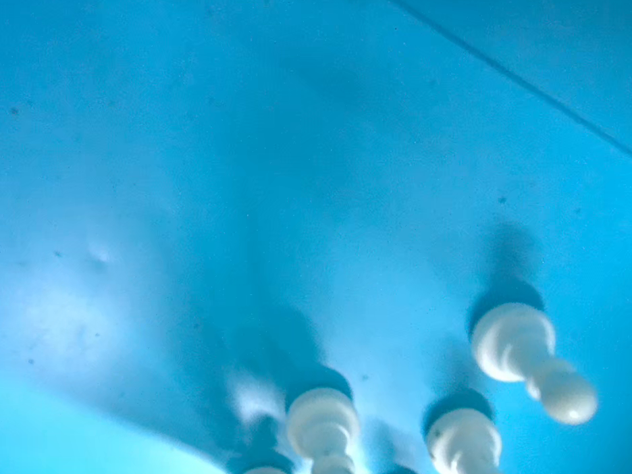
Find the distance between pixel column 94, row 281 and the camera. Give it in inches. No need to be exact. 3in
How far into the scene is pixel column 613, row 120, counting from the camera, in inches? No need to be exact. 4in
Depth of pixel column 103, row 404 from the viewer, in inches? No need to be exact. 4in
